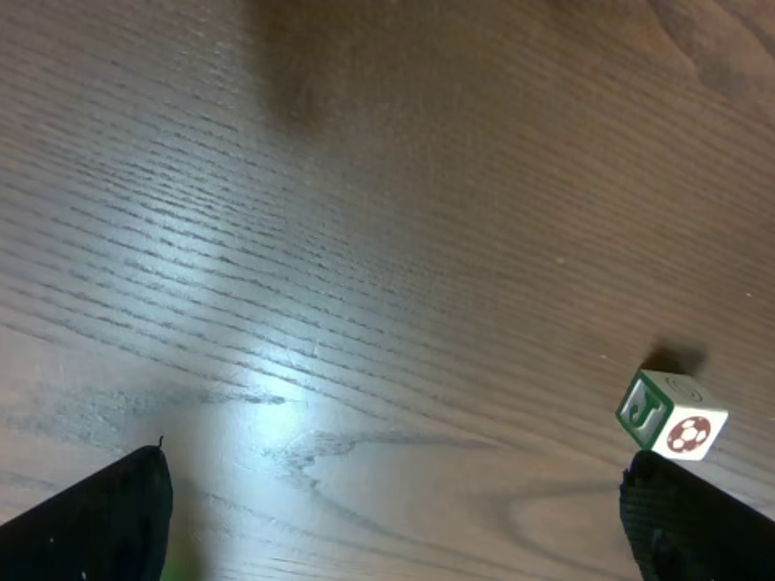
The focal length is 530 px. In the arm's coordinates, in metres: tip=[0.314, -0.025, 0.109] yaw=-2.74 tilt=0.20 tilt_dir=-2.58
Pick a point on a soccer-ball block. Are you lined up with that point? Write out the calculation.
Soccer-ball block: pixel (672, 417)
Going straight down, the gripper lands at: (336, 253)
Offset right in the image: about 0.141 m
Offset up in the image: about -0.073 m
Image right, in the arm's axes = (cos(yaw), sin(yaw)) = (cos(-2.74), sin(-2.74)) = (-0.920, -0.391)
Image up, in the arm's axes = (-sin(yaw), cos(yaw)) = (0.391, -0.920)
Move = offset right * image right + offset up * image up = 0.141 * (-0.920, -0.391) + (-0.073) * (0.391, -0.920) = (-0.158, 0.012) m
Goal = tip + move = (0.314, -0.025) + (-0.158, 0.012) = (0.156, -0.013) m
Distance to move = sqrt((-0.158)^2 + 0.012^2) = 0.158 m
Lined up (within 0.02 m)? 0.158 >= 0.02, so no
